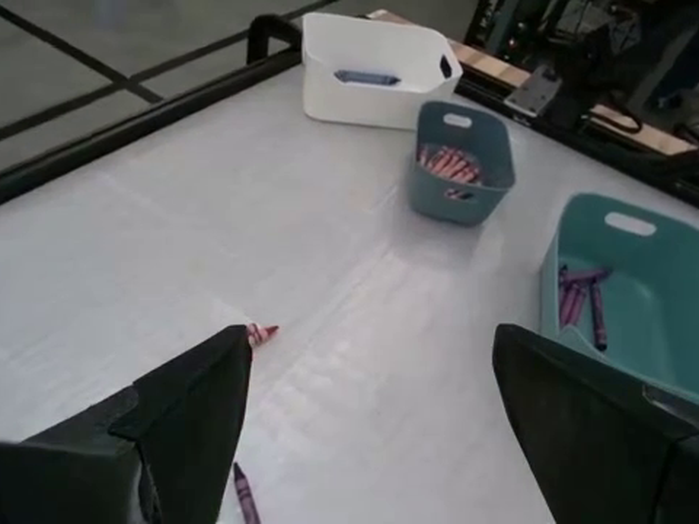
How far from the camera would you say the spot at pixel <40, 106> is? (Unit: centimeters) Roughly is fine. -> approx. 176 cm
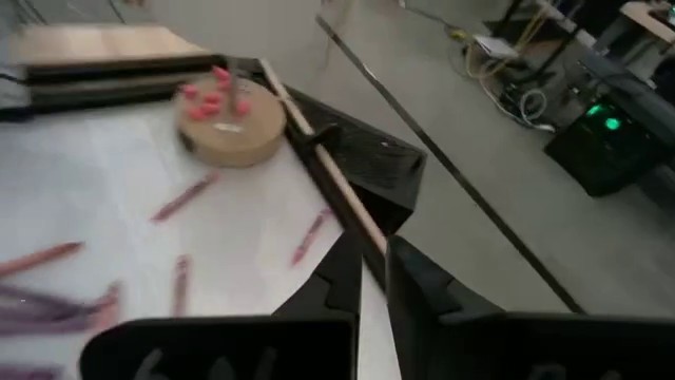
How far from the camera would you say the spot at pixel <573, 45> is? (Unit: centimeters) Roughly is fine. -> approx. 303 cm
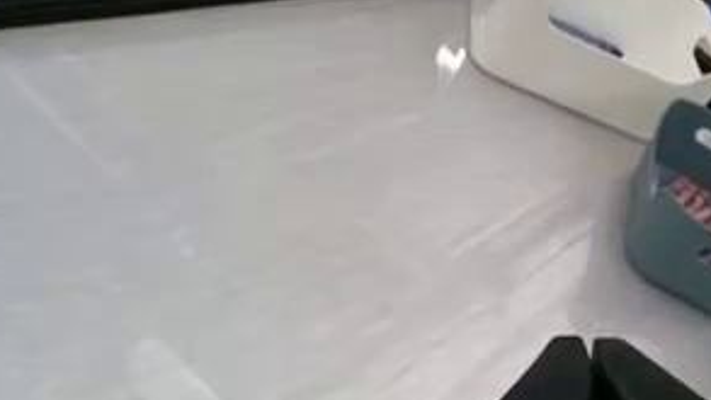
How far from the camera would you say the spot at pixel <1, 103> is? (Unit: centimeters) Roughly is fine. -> approx. 40 cm
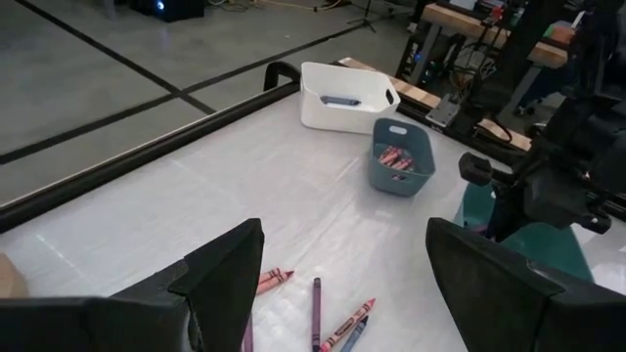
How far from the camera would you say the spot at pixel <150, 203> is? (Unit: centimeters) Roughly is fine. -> approx. 44 cm
